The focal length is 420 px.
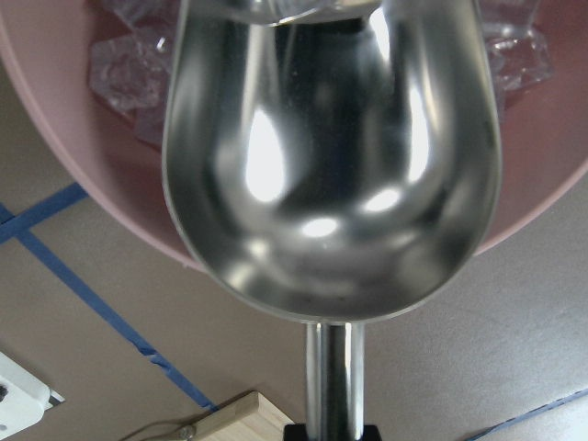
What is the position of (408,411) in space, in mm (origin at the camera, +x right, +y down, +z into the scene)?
(101, 172, 380)

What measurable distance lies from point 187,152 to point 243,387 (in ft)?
0.88

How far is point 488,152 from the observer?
122 mm

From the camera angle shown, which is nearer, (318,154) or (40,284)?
(318,154)

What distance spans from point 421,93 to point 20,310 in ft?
0.91

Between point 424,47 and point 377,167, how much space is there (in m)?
0.04

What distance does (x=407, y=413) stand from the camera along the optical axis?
381mm

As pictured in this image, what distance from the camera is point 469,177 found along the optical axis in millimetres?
122

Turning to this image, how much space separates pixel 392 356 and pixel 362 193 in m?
0.26

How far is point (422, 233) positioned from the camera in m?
0.12

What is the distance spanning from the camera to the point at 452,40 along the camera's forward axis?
11.8 cm

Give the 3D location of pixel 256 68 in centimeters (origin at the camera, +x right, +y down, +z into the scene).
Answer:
(-1.0, -4.1, 11.5)

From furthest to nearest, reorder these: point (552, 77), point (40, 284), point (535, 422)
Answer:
point (535, 422)
point (40, 284)
point (552, 77)

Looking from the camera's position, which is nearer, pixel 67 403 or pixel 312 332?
pixel 312 332

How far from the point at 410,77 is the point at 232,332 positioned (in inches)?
9.19

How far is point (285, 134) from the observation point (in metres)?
0.12

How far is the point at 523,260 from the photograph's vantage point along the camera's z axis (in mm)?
303

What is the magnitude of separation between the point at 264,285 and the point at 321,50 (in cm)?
6.5

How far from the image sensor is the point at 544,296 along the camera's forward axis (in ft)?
1.07

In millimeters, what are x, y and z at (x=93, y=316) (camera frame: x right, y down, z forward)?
(-133, 64, 280)

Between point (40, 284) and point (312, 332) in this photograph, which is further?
point (40, 284)

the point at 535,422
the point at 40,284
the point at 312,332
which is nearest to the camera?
the point at 312,332

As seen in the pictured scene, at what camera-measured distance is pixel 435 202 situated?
0.12m
